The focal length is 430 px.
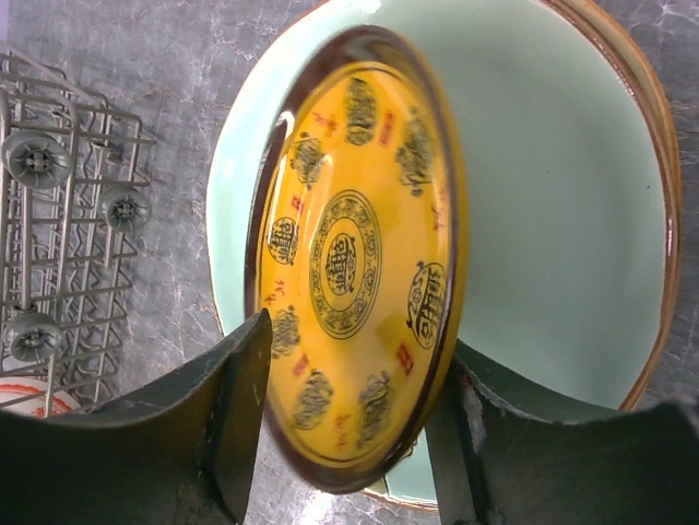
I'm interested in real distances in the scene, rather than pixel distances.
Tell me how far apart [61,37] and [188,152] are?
243 millimetres

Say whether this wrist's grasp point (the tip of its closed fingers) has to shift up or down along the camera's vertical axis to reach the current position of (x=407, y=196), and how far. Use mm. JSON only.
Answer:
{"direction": "up", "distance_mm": 40}

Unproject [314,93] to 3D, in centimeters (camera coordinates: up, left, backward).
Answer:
(6.4, 1.3, -16.0)

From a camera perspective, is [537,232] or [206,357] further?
[537,232]

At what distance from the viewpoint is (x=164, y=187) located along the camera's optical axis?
314mm

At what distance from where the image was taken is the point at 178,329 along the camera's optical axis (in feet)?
1.035

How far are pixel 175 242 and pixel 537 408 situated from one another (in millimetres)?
290

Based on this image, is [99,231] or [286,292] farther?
[99,231]

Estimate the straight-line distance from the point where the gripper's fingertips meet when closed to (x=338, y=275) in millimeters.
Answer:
19

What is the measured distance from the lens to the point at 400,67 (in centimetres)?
11.8

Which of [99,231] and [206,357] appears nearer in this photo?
[206,357]

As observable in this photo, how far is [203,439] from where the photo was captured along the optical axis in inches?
3.09

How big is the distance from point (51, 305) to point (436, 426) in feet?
0.998

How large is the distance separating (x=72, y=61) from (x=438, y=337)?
453 mm

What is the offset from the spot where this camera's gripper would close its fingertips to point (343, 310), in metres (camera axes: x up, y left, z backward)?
(0.004, 0.000, -0.004)

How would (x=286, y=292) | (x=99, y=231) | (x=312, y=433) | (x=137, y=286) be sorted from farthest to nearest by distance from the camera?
1. (x=99, y=231)
2. (x=137, y=286)
3. (x=286, y=292)
4. (x=312, y=433)

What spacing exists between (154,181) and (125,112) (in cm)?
6.6

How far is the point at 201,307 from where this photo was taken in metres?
0.296

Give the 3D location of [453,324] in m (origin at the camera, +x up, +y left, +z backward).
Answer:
(-0.014, -0.024, -0.096)

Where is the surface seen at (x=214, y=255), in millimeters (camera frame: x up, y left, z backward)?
(4, 69, -221)

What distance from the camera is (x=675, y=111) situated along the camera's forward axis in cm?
13.2

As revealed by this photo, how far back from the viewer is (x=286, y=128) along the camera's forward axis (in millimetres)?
178

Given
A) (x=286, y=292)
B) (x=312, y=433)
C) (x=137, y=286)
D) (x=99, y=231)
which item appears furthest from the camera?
(x=99, y=231)

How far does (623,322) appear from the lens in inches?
4.68

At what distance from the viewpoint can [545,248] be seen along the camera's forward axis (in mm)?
141

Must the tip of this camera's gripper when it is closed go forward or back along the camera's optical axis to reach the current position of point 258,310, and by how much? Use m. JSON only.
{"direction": "forward", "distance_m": 0.049}

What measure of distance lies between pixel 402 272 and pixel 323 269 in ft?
0.167
